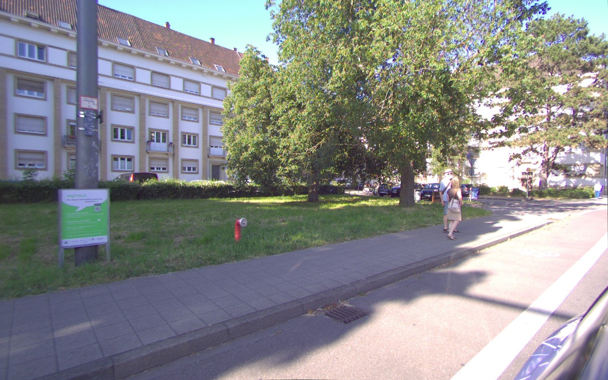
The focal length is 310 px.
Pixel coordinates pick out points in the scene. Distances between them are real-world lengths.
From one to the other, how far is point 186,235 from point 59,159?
29177 millimetres

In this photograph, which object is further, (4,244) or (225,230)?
(225,230)

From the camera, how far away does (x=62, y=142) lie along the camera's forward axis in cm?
3002

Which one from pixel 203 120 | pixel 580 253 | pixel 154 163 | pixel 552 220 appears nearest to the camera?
pixel 580 253

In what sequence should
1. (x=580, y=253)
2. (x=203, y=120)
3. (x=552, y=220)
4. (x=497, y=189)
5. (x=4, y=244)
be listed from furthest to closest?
(x=497, y=189) > (x=203, y=120) > (x=552, y=220) > (x=580, y=253) > (x=4, y=244)

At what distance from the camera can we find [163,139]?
3703 cm

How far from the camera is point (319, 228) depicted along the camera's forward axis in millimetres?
8719

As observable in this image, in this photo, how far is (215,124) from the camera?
4087 cm

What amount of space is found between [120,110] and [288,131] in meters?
24.0

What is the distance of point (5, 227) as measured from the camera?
27.2ft

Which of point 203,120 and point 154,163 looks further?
point 203,120

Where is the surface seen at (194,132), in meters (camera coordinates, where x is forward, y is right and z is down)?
(38.93, -13.06, -6.46)

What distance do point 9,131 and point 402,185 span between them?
3297cm

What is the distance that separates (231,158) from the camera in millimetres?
17205

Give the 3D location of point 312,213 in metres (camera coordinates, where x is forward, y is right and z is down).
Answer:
(11.69, 0.47, 0.96)

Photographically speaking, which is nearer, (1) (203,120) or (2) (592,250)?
(2) (592,250)

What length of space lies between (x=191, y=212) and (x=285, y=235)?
6044 millimetres

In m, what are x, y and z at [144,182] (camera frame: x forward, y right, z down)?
(19.82, -9.79, -0.21)

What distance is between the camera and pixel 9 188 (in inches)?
603

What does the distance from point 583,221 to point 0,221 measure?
793 inches

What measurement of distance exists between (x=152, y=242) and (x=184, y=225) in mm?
2332

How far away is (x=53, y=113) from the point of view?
2947cm

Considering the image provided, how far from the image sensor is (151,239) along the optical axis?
22.8ft
